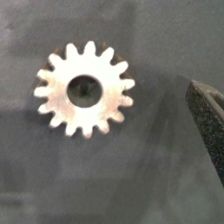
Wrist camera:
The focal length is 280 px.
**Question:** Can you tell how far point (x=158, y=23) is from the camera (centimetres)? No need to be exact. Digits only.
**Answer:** 14

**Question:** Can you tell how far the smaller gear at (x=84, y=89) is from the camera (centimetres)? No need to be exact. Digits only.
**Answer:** 13

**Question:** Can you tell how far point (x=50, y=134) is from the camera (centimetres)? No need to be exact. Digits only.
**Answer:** 15

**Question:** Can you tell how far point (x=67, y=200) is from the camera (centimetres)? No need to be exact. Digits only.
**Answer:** 17

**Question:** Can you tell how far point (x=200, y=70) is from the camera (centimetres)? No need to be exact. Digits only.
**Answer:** 15

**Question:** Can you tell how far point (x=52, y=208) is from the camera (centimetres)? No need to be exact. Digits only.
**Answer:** 17

